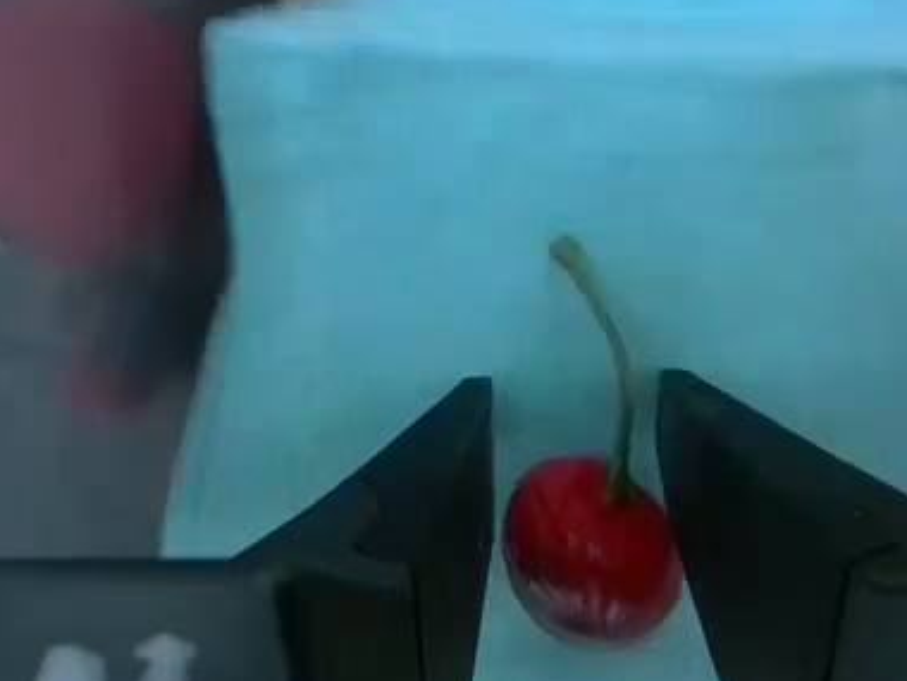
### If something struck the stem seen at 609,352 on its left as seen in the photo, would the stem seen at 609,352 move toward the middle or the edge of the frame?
The edge.

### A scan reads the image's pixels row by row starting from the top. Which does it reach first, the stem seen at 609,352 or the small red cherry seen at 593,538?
The stem.

